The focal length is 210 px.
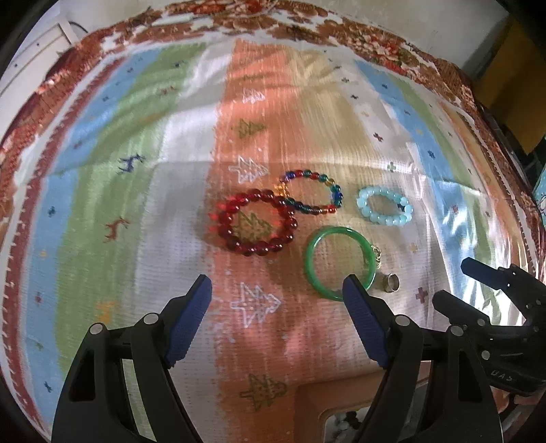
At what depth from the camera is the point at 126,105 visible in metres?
0.231

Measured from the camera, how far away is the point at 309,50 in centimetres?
37.9

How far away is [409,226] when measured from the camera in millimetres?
227

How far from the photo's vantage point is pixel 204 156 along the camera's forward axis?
0.709ft

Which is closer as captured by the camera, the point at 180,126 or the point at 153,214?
the point at 153,214

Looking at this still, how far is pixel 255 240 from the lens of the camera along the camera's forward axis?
0.191m

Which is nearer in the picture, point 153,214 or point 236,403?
point 236,403

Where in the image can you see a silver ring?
(391,283)

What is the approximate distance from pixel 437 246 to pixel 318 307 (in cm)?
19.4

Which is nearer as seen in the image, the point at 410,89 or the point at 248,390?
the point at 248,390

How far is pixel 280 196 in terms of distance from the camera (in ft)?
0.689

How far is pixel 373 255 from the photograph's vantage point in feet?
0.650

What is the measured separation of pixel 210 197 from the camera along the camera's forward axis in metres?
0.198

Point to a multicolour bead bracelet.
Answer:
[312, 196]

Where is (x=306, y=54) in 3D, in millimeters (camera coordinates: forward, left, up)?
(366, -69, 400)

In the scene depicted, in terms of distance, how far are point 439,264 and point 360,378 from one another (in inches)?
6.93

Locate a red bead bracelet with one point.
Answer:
(258,222)

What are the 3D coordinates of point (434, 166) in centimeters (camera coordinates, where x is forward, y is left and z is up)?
(28.6, -28.2, 10.5)

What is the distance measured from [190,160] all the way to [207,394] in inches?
9.15

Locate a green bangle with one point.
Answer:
(339, 262)

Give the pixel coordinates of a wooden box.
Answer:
[327,405]

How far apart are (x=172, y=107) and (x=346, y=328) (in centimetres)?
34.7

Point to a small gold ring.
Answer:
(376, 254)
